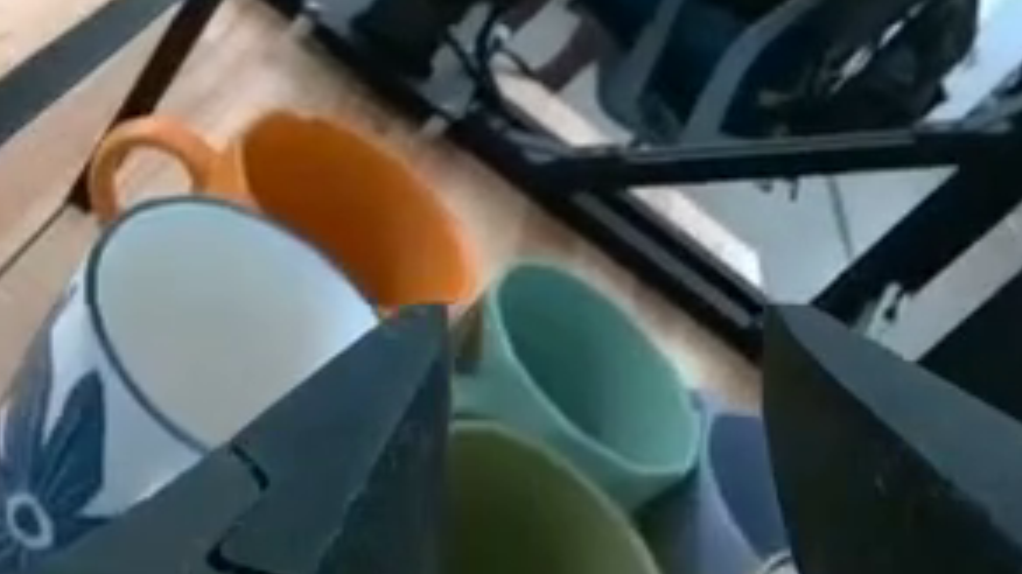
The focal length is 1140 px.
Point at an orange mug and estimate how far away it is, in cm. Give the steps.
Pixel: (306, 169)
Edges: (111, 132), (476, 256)
Size in the image = √((476 - 111)² + (256 - 132)²) = 385 px
Real size ≈ 12.1 cm
Depth = focal length · real size / size in the image = 1140 · 12.1 / 385 = 35.8 cm
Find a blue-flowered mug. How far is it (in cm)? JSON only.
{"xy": [211, 309], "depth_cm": 27.6}
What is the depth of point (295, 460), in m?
0.073
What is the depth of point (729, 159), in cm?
76.7
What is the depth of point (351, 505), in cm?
6.6
